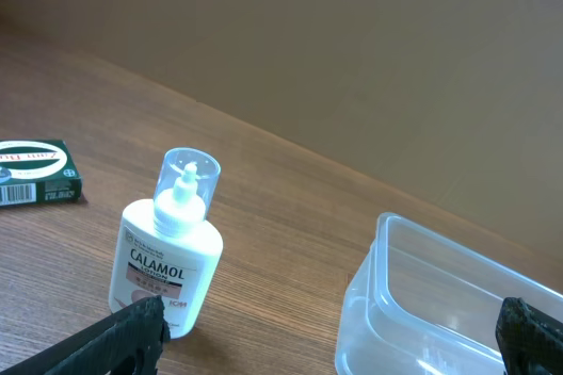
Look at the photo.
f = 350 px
Lateral shift needed to align the end effector with the small green box at (35, 175)? No need to be exact. Don't use digits.
Left: twenty-four centimetres
Looking at this frame, should the TCP go left to align with the small white Calamol bottle at (170, 244)?
Yes
The small white Calamol bottle at (170, 244) — how far ahead of the fingertips along the approach axis? No need to be exact. Don't use digits.
Nine centimetres
How far to the side of the end effector does the container at (429, 289) lie? No need to be exact. Don't use digits.
Right: ten centimetres
How far ahead of your fingertips is the container at (429, 289), counting only the way the gripper faces? No need to be exact. Don't use digits.
Twenty-one centimetres
